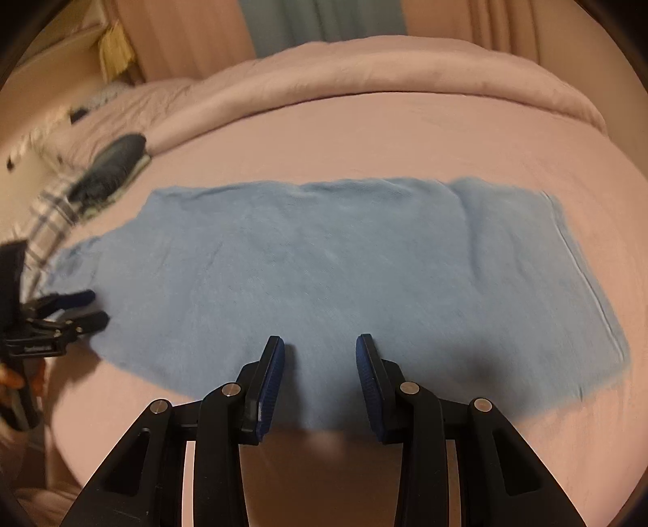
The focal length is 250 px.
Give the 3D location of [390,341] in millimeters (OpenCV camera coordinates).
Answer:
(32, 31, 114)

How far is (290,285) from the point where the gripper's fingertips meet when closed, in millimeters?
40

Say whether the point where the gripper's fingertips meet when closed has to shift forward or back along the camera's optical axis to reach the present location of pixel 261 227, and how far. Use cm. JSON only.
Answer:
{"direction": "forward", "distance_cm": 4.8}

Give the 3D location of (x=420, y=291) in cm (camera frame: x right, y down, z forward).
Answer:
(5.1, 0.8, 12.4)

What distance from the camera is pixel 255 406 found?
70 millimetres

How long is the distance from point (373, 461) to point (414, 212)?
14.5 cm

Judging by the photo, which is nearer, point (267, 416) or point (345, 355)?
point (267, 416)

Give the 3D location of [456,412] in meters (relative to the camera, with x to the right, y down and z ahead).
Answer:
(0.045, 0.046, 0.067)

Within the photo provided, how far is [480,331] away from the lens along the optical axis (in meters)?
0.10

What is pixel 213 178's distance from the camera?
0.925ft

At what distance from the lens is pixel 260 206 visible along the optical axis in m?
0.19

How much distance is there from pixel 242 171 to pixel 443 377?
0.28m

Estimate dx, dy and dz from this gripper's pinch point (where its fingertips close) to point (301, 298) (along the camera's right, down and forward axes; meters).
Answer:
(-0.013, -0.025, 0.008)

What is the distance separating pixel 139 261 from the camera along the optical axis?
0.20 metres

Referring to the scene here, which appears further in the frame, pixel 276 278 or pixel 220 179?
pixel 220 179

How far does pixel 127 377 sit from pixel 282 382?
123 mm

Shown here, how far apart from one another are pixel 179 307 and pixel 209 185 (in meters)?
0.18

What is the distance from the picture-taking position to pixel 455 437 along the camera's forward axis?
0.205ft

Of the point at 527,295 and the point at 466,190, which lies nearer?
the point at 527,295

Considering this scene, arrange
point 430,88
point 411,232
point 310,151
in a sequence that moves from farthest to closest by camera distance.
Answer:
point 430,88 > point 310,151 > point 411,232

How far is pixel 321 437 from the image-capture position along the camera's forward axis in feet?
0.31

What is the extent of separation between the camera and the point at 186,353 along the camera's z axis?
131 millimetres

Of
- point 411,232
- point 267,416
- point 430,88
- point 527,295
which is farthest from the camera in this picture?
point 430,88

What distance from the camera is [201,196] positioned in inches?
8.69

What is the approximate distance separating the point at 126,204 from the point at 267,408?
0.50 meters

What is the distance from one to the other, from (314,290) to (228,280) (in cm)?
6.0

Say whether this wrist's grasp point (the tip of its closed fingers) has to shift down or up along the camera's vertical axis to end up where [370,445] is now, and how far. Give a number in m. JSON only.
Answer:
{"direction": "down", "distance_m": 0.036}
